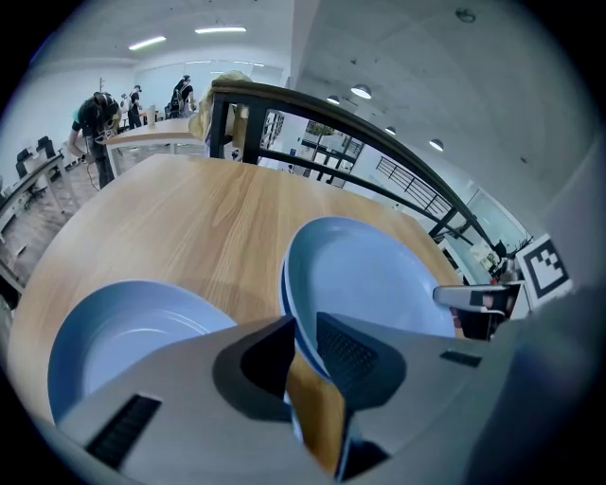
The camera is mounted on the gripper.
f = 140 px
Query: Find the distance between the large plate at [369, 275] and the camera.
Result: 19.0 centimeters
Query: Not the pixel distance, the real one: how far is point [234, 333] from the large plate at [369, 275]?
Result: 18.0 centimeters
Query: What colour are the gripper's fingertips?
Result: The gripper's fingertips are black.
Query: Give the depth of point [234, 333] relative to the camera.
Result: 7.0 centimeters
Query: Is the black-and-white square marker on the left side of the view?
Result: No, it's on the right side.
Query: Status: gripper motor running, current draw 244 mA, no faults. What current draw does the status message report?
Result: 244 mA
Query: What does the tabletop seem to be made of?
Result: Wood, or something wood-look
